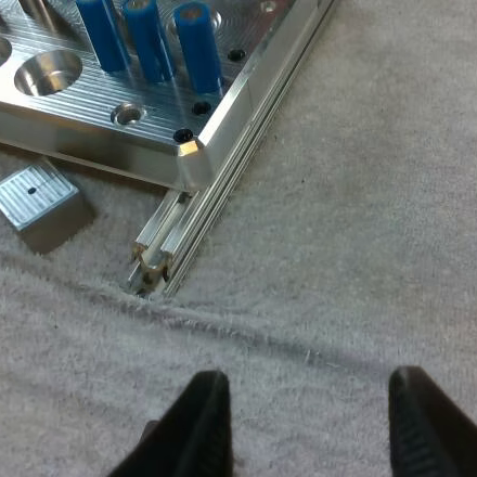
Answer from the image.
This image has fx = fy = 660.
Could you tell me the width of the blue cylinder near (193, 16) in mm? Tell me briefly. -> It measures about 17 millimetres.
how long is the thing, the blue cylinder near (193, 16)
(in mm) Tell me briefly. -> I'd say 49 millimetres.
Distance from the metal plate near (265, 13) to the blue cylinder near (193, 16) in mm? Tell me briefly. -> Just about 84 millimetres.
